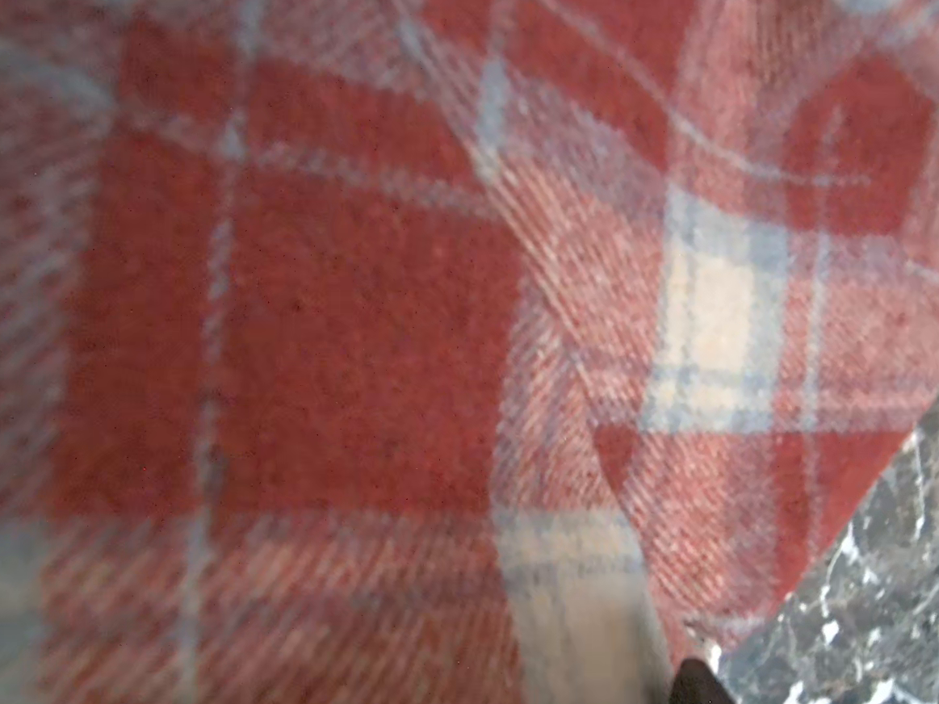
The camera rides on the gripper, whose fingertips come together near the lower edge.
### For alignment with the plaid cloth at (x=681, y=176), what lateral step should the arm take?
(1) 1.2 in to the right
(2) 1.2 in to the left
1

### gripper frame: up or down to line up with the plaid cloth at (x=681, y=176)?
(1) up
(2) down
1

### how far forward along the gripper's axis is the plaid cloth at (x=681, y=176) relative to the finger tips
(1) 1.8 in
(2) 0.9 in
1

